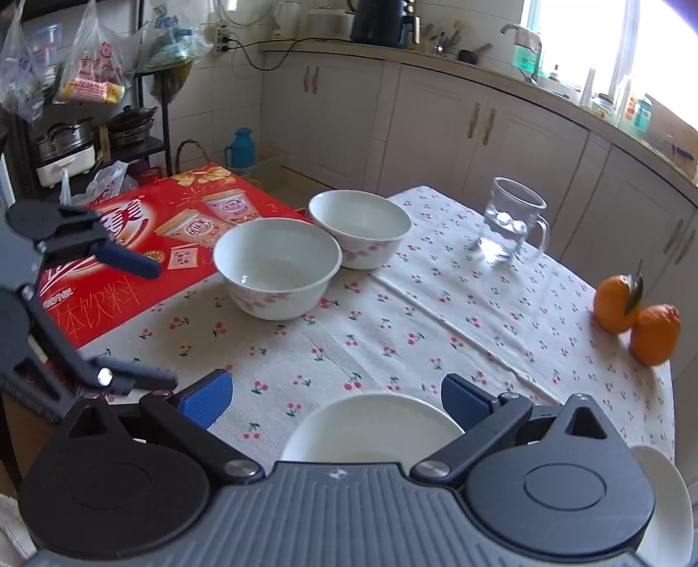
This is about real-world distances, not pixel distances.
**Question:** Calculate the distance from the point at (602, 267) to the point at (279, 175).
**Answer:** 1.583 m.

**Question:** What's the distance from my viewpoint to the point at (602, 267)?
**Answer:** 0.865 m.

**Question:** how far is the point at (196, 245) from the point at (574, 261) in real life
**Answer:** 1.173 m.

